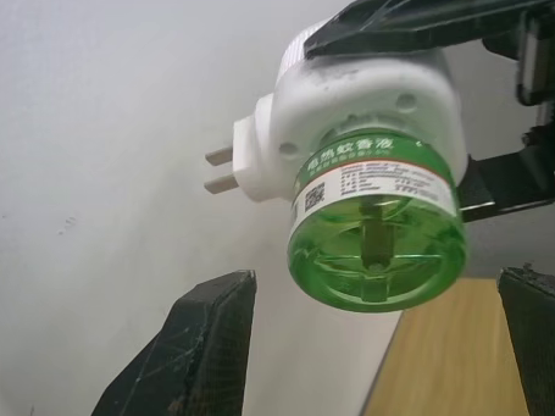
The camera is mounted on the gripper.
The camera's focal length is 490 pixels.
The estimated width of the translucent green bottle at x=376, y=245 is 36 millimetres.
